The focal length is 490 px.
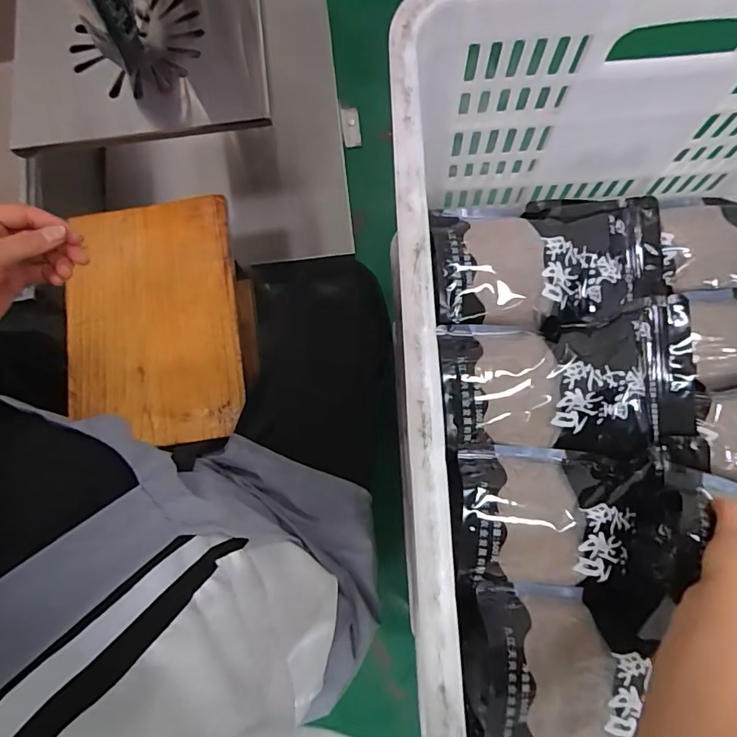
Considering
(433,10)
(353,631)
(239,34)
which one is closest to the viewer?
(433,10)

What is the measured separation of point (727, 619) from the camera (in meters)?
0.312

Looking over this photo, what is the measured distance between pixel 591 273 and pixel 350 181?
65.7 cm

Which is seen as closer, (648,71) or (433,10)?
(433,10)

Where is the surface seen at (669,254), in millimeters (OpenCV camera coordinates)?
(317, -120, 517)

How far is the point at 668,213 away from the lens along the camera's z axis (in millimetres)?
546

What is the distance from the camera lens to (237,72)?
78.3 cm

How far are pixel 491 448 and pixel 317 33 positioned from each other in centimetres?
101.1

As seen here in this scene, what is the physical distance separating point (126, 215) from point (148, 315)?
0.465ft

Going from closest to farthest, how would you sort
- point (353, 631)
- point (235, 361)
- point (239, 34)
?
point (353, 631) < point (235, 361) < point (239, 34)

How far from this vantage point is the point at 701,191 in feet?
1.794

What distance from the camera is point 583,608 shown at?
42.5 centimetres

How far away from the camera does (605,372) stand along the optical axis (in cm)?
45.8

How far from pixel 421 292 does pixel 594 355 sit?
260 mm

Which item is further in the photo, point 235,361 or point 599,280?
point 235,361

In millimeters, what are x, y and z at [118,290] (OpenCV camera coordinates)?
(-312, -97, 614)

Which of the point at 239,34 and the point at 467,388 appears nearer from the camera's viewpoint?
the point at 467,388

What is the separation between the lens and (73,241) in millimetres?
414

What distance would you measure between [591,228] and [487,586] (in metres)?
0.363

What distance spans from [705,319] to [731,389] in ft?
0.251

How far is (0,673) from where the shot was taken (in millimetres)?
146

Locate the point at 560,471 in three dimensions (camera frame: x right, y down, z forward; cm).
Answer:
(17.6, 9.5, 45.2)

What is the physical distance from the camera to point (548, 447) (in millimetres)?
457
